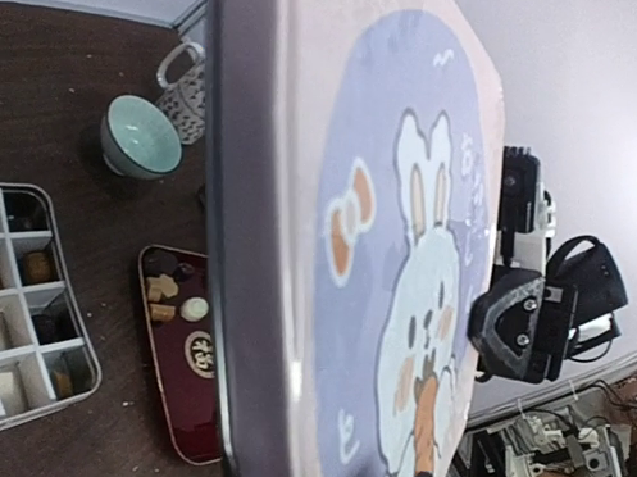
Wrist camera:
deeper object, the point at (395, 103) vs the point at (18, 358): point at (18, 358)
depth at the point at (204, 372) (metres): 0.45
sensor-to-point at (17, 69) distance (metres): 0.40
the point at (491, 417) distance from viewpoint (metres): 0.78
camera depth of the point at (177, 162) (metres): 0.49
